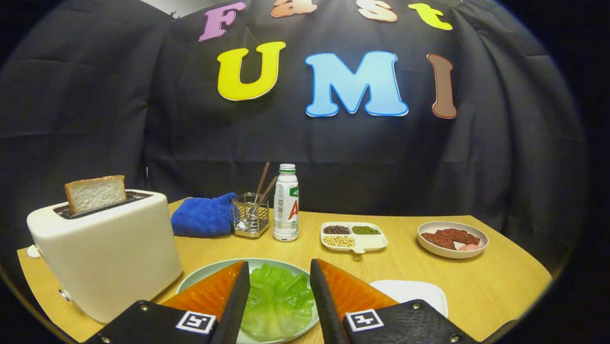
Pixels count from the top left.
Input: depth from camera for the glossy plastic bottle located at (x=286, y=204)
(in cm)
Output: 46.3 cm
Input: Does the camera see the fuzzy blue cloth located at (x=202, y=217) at a greater distance than the spot at pixel (x=233, y=150)?
Output: nope
Input: What's the depth to the spot at pixel (x=328, y=131)? (in cm)
Output: 68.6 cm
Input: Can you tell how far the spot at pixel (x=459, y=134) is from the camera? (in cm)
Output: 61.6 cm
Input: Give me the depth of the spot at pixel (x=161, y=198). (in cm)
Output: 24.4 cm
Input: Please report the distance between the lens and the spot at pixel (x=371, y=214). (in cm)
Output: 69.4 cm
